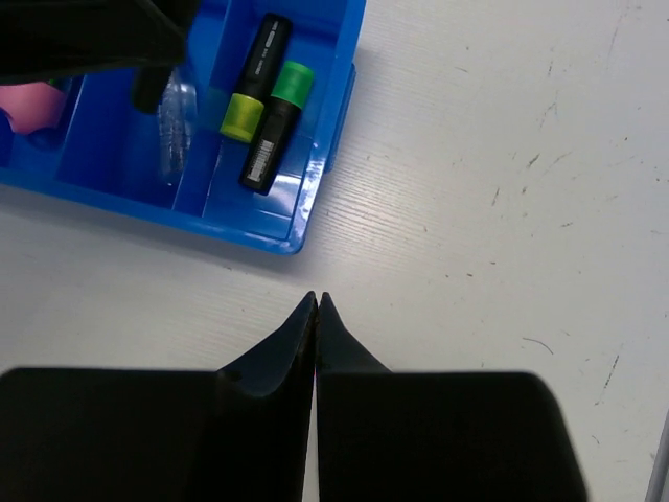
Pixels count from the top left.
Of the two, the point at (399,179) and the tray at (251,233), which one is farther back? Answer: The point at (399,179)
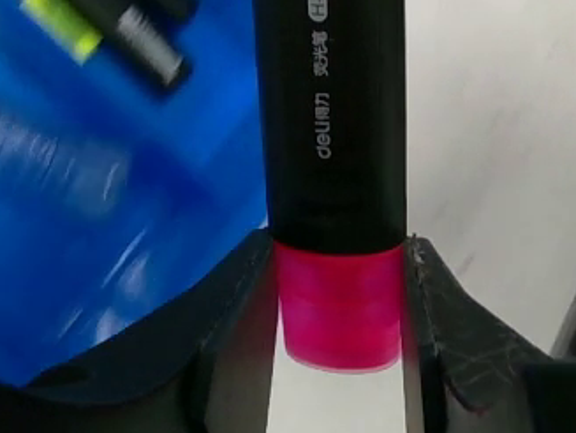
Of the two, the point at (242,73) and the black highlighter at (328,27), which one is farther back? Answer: The point at (242,73)
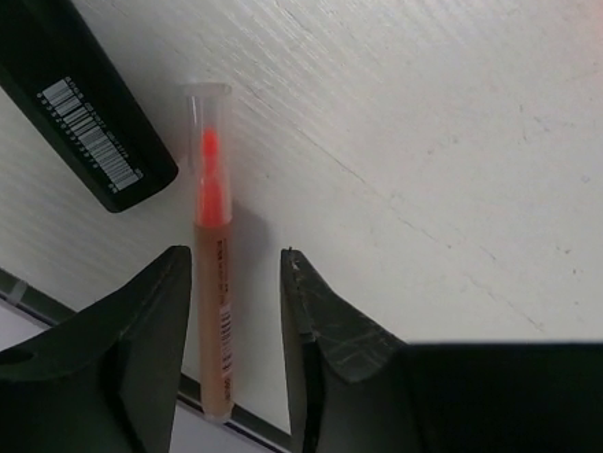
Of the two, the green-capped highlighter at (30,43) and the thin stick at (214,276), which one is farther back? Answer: The thin stick
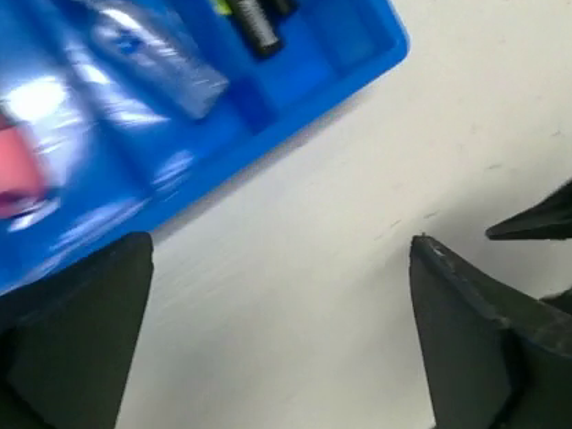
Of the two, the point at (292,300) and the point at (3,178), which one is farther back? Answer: The point at (292,300)
